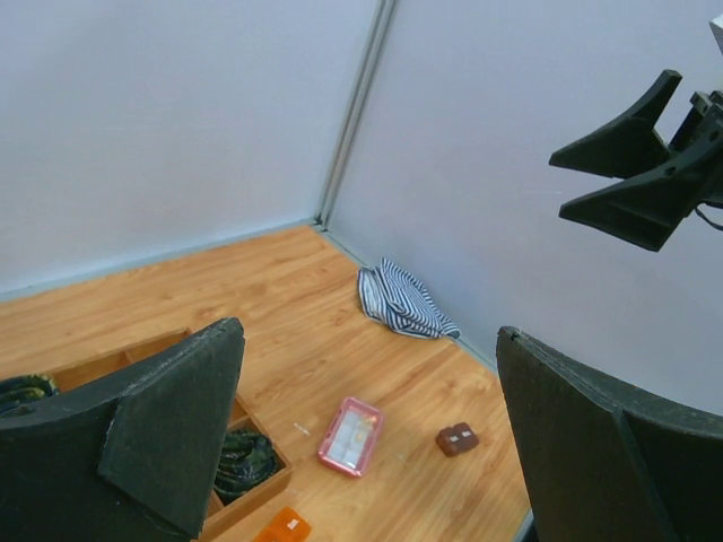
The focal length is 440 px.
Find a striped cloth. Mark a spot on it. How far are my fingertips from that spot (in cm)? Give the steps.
Where the fingertips would meet: at (366, 330), depth ~ 14.9 cm
Striped cloth: at (395, 298), depth ~ 86.3 cm
Ahead = object depth - fingertip depth = 86.3 - 14.9 = 71.4 cm
Right of the fingertips ~ 5.4 cm
Down from the fingertips ~ 2.7 cm
Distance = sqrt(ahead**2 + right**2 + down**2) = sqrt(71.4**2 + 5.4**2 + 2.7**2) = 71.7 cm
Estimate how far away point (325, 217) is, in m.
1.119
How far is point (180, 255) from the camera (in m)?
0.821
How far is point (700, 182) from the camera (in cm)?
31.0
